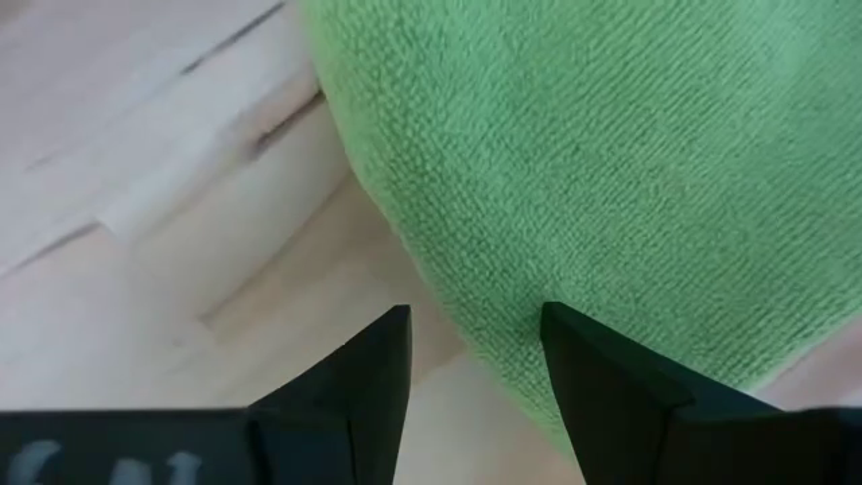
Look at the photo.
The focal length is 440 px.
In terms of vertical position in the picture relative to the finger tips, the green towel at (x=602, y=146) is further up.
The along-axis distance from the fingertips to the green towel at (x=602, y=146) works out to 2.6 centimetres.
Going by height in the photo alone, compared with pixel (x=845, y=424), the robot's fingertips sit higher.
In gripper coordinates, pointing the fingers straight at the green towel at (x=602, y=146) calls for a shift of 3.6 centimetres right and 4.1 centimetres up.
